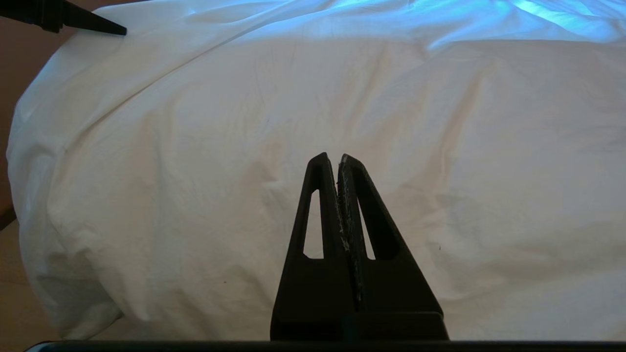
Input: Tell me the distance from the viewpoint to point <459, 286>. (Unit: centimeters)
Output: 27.6
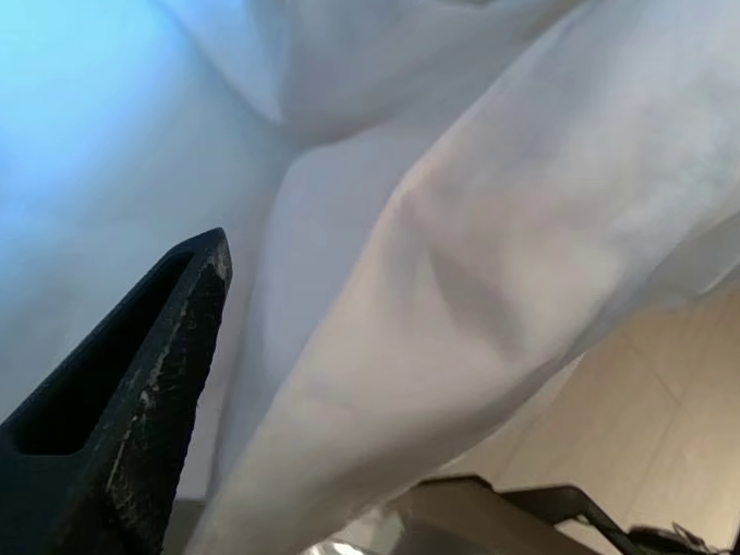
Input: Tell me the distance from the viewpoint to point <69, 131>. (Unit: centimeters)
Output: 19.0
